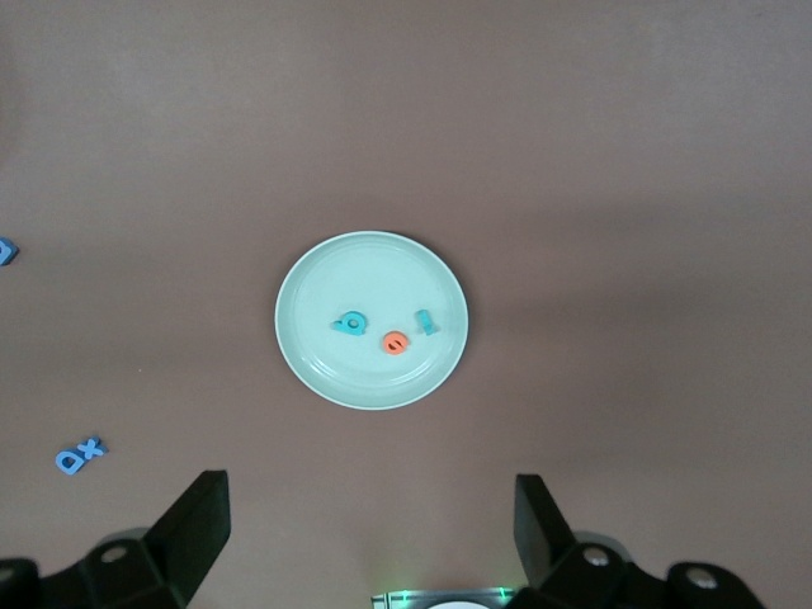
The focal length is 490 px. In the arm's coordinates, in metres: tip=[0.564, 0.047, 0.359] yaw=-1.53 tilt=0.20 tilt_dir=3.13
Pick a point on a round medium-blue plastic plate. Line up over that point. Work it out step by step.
Round medium-blue plastic plate: at (382, 275)
Going straight down, the gripper lands at: (398, 256)
Offset right in the image ~ -0.017 m
Offset up in the image ~ -0.021 m
Image right, in the arm's axes = (cos(yaw), sin(yaw)) = (cos(-1.53), sin(-1.53)) = (0.041, -0.999)
Image up, in the arm's axes = (-sin(yaw), cos(yaw)) = (0.999, 0.041)
Move = offset right * image right + offset up * image up = -0.017 * (0.041, -0.999) + (-0.021) * (0.999, 0.041) = (-0.022, 0.016) m
Goal = tip + move = (0.564, 0.047) + (-0.022, 0.016) = (0.542, 0.063) m
Length of the move = sqrt((-0.022)**2 + 0.016**2) = 0.027 m
Lined up before the move (within 0.02 m)? 0.027 >= 0.02, so no
